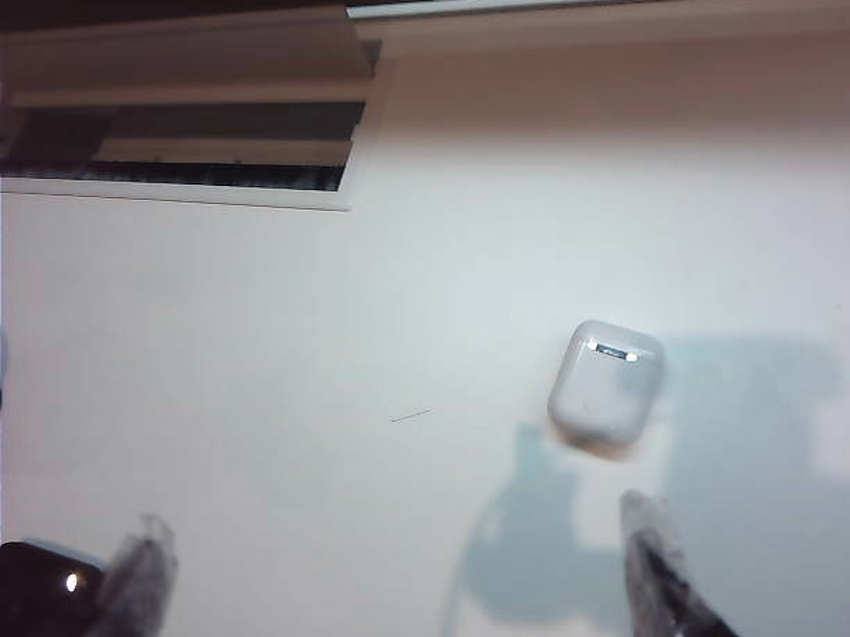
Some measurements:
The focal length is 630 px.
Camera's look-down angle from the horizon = 60 deg
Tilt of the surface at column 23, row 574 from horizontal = 2 deg
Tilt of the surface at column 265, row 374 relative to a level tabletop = 0 deg
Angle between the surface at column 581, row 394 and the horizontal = 2 deg
